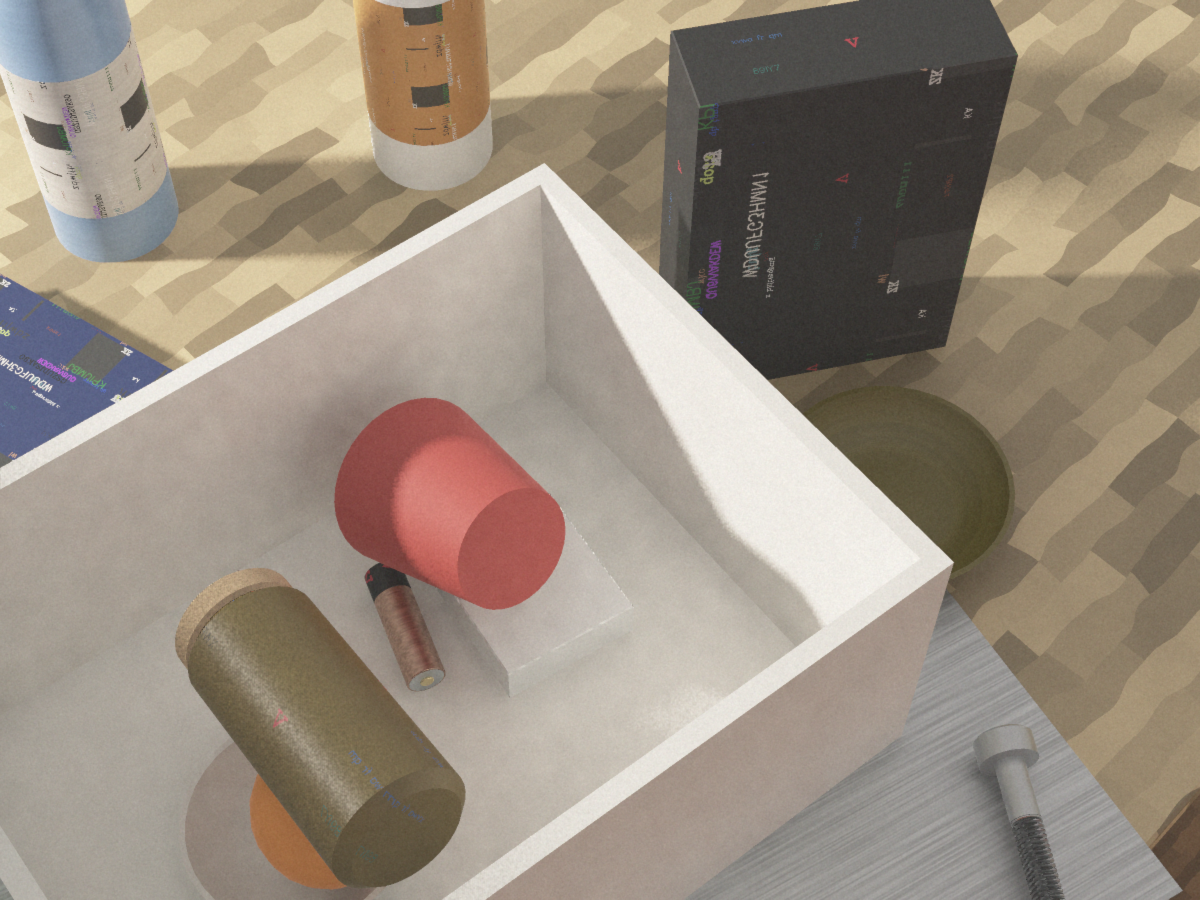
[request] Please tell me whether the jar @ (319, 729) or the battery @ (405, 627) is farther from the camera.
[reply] battery
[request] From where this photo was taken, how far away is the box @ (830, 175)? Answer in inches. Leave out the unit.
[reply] 38.4
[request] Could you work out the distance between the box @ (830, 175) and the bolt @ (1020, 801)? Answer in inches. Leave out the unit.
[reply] 12.8
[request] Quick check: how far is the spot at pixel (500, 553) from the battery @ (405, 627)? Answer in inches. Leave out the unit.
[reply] 3.8
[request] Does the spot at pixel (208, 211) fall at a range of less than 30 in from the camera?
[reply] No.
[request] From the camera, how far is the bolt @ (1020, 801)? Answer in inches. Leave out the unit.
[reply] 36.9
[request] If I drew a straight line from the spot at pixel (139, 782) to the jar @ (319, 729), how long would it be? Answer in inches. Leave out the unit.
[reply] 7.7
